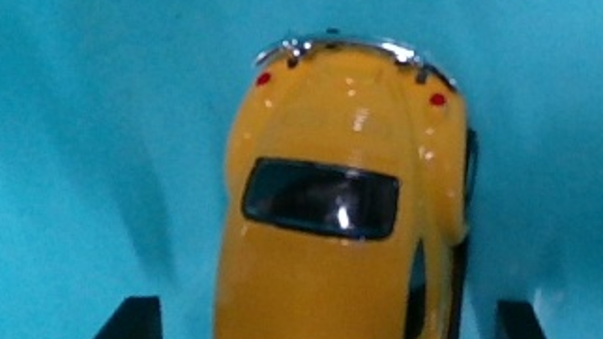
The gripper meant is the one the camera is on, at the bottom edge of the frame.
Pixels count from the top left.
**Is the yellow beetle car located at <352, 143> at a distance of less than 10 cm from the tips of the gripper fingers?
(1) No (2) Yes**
2

